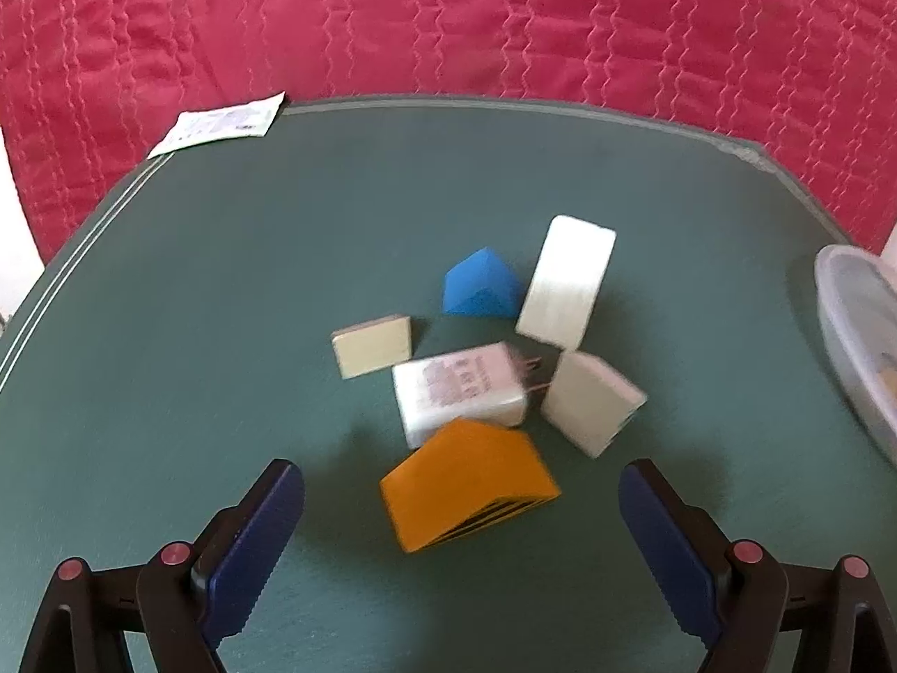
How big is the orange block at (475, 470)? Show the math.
Real span ≈ 5.6 cm
Edges: (387, 509), (533, 446)
Span in the image = √((533 − 387)² + (509 − 446)²) = 159 px
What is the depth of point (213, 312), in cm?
19.9
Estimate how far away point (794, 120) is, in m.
0.430
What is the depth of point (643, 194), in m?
0.301
